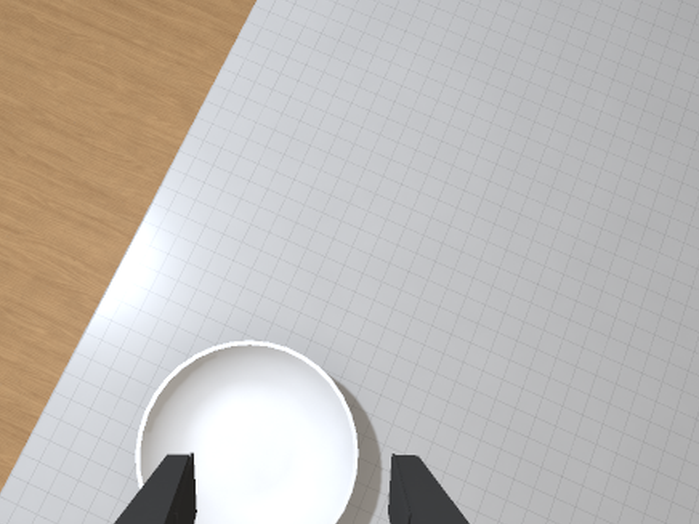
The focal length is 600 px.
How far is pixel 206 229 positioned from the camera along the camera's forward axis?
0.468 meters

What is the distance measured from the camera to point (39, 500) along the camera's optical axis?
0.413m

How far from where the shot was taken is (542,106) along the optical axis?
521 mm

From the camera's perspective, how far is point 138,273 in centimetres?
45.5

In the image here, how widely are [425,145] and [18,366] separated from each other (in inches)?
47.18

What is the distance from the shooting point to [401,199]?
490mm

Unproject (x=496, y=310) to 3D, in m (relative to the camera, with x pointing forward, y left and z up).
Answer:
(0.479, -0.114, -0.038)

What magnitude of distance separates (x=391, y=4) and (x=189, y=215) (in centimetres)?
25.5

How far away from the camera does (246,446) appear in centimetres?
43.3

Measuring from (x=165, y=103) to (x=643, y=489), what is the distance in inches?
53.25

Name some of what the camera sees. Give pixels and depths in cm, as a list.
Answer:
- bowl (254,449): 43.3 cm

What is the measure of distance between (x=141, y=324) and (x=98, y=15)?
53.65 inches

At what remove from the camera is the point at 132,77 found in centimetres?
148.8

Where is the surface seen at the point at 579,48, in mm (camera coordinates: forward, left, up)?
(537, -196, 183)

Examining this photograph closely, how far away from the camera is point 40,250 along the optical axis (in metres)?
1.371
